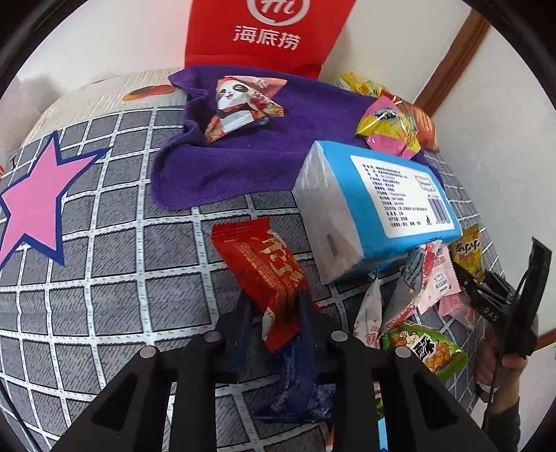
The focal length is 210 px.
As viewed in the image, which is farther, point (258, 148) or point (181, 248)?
point (258, 148)

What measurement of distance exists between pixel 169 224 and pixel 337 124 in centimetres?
26.1

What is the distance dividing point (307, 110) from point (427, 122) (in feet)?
1.049

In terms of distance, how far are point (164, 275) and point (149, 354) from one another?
0.067 meters

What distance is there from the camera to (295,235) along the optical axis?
0.531ft

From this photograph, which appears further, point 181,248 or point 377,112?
point 377,112

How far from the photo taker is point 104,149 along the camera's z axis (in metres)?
0.146

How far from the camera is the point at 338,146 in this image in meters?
0.135

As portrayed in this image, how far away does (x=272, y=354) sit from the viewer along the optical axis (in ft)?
0.383

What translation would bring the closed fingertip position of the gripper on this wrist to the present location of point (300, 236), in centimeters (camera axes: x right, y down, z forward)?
(2.1, -3.9, 3.3)

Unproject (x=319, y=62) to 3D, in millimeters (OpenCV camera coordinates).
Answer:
(74, -295, 254)

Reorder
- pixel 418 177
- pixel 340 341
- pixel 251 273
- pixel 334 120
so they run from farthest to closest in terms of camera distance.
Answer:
1. pixel 334 120
2. pixel 418 177
3. pixel 251 273
4. pixel 340 341

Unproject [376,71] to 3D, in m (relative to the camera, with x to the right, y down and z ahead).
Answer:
(0.269, -0.447, 0.379)

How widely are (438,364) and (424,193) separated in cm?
13.5

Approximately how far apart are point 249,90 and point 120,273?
0.182 metres

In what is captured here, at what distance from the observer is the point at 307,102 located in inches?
10.64

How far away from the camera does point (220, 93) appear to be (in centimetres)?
16.1

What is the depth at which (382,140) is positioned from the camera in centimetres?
24.3

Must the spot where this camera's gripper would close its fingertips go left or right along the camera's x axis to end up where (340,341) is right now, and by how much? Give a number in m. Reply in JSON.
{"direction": "right", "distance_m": 0.025}

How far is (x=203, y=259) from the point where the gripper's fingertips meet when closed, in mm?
51

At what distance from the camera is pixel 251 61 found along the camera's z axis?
0.764ft

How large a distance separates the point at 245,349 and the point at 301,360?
0.132 feet

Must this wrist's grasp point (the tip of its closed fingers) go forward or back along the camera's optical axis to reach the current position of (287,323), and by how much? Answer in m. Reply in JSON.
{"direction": "back", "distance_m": 0.019}

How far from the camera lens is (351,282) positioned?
153mm

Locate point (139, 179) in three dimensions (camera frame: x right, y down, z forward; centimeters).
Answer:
(-11.0, -5.0, 14.4)

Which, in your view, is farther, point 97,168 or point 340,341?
point 97,168

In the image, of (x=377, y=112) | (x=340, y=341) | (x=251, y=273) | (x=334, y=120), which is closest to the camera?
(x=340, y=341)
